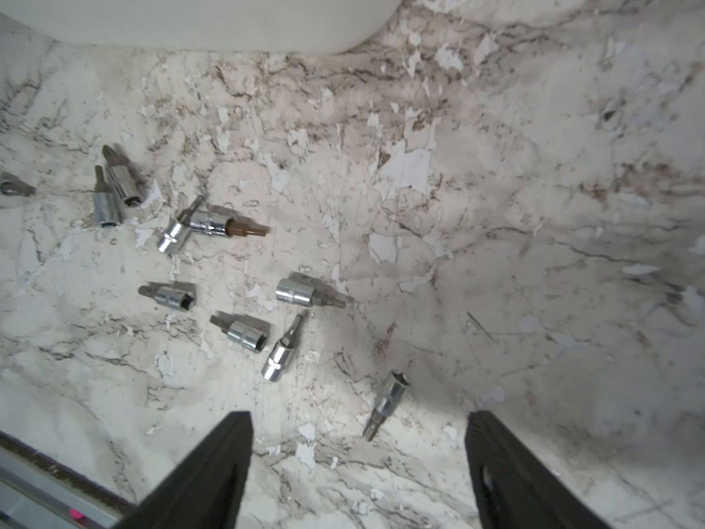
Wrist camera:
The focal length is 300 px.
Distance of point column 153, row 385 from the lens?
A. 35.9 cm
B. 73.8 cm
C. 17.5 cm
C.
Distance of point column 378, row 361 from the lens?
A. 6.6 cm
B. 14.2 cm
C. 9.7 cm
D. 21.0 cm
B.
Distance of point column 461, row 433 from the lens?
A. 19.8 cm
B. 13.5 cm
C. 28.9 cm
B.
Distance of point column 236, row 404 from the lens?
A. 8.0 cm
B. 16.2 cm
B.
Distance of point column 575, row 300 from the lens?
A. 8.6 cm
B. 12.2 cm
C. 4.2 cm
D. 6.0 cm
B.
Distance of point column 34, row 57 from the lens?
A. 9.7 cm
B. 2.7 cm
C. 18.3 cm
D. 5.1 cm
C.
